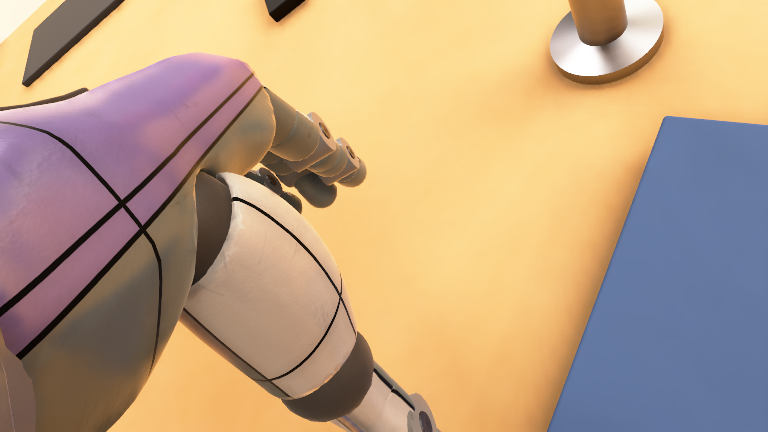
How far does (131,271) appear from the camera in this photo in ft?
0.211

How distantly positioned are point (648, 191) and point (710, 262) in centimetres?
3.9

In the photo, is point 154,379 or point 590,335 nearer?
point 590,335

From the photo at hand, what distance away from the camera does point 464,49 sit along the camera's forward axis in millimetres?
353

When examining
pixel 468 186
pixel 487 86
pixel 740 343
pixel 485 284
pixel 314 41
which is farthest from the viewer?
pixel 314 41

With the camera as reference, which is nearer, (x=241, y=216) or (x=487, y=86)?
(x=241, y=216)

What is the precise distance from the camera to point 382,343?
0.287 metres

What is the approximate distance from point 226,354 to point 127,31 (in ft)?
2.365

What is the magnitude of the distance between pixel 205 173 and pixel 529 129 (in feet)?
0.790

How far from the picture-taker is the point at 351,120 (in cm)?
38.1

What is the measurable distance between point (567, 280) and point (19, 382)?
0.773 feet

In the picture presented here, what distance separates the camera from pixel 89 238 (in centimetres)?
6.2

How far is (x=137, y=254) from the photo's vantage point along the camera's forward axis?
66 millimetres

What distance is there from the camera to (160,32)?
24.72 inches

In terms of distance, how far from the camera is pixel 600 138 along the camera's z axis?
0.897 feet

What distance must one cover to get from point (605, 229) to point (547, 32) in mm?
142

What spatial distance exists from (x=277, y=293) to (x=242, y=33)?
49.2 centimetres

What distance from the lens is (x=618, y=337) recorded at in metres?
0.204

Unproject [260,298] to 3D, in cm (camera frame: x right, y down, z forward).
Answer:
(-2.2, 1.4, 8.9)

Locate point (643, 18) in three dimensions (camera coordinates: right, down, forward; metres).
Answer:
(0.142, -0.108, 0.280)

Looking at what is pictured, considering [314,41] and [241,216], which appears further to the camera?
[314,41]

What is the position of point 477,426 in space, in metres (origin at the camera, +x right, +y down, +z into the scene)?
(0.044, 0.100, 0.242)

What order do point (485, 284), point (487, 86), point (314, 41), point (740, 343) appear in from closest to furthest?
point (740, 343) → point (485, 284) → point (487, 86) → point (314, 41)
